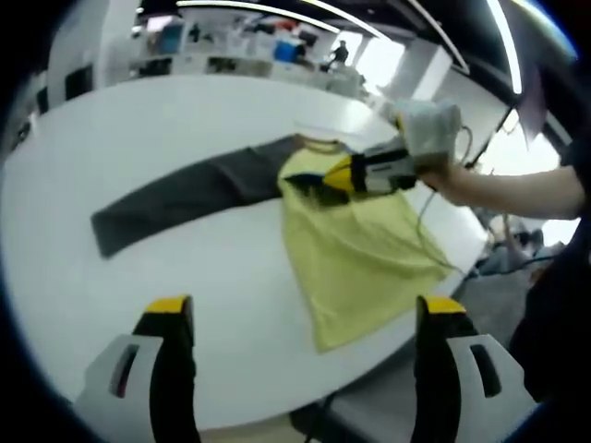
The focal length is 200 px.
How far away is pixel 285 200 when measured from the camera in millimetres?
301

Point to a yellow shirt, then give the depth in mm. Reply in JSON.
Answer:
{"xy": [355, 254], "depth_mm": 282}

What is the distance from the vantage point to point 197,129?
1.219ft

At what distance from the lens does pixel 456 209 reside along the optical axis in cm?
58.0

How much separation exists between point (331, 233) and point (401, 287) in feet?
0.487

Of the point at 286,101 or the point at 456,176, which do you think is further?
the point at 286,101

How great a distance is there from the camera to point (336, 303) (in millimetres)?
227

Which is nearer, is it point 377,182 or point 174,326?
point 174,326

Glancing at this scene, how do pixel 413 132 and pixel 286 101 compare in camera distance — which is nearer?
pixel 413 132

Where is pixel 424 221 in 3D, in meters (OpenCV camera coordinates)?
(0.309, 0.012, 0.432)

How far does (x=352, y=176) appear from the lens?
0.811ft

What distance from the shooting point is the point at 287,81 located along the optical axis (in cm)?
199.7

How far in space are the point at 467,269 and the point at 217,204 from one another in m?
0.596

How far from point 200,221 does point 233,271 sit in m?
0.084

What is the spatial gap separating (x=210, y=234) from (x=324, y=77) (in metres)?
2.651

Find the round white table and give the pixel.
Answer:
(138, 138)

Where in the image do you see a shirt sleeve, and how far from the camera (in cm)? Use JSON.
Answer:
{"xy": [185, 189], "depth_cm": 26.0}

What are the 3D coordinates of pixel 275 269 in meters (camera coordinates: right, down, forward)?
(-0.033, 0.066, 0.234)

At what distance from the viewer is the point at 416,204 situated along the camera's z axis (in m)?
0.468

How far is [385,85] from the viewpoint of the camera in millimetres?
3784
